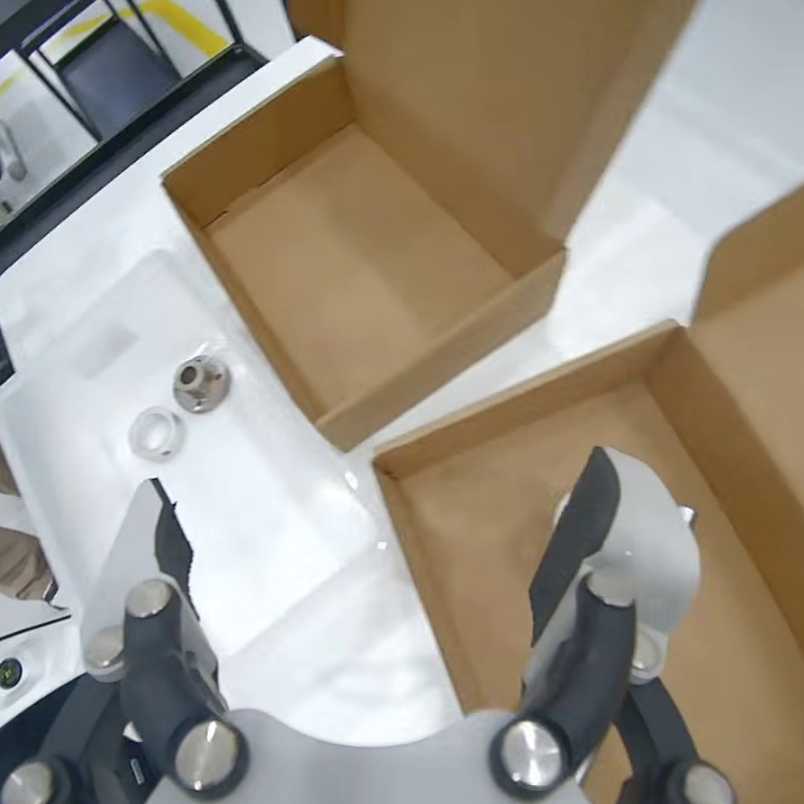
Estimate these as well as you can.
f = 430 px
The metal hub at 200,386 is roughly 5.0 centimetres across.
